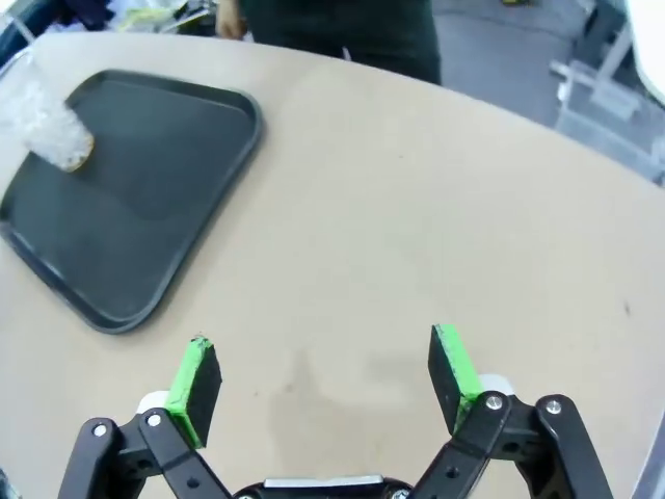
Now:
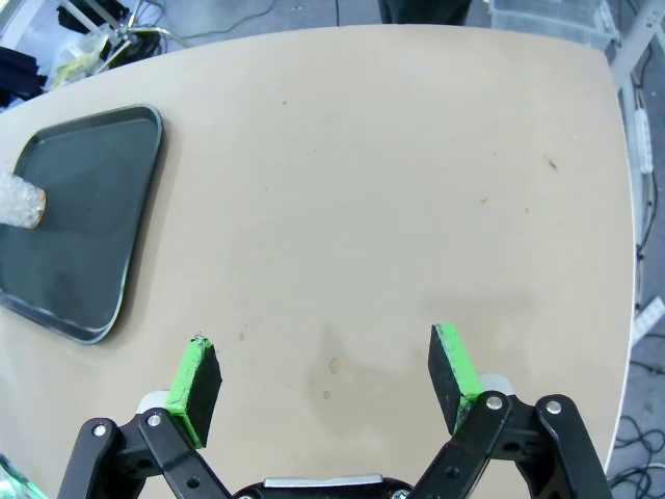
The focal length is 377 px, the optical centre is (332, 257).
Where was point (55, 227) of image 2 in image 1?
[95, 182]
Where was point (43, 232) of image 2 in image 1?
[78, 182]
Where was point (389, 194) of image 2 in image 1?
[485, 291]
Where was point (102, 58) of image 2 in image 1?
[175, 17]
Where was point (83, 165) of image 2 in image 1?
[150, 128]
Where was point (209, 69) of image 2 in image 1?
[326, 84]
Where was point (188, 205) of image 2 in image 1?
[268, 223]
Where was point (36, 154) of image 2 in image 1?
[97, 92]
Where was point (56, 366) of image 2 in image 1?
[50, 333]
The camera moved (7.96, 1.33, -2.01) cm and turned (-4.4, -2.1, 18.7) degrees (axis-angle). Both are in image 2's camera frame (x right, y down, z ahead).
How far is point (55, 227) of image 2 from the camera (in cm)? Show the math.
In image 1: (95, 182)
Lens distortion: too large to triangulate
Depth: about 37.4 cm
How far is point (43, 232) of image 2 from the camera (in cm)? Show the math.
In image 1: (78, 182)
Lens distortion: too large to triangulate
Depth: about 38.1 cm
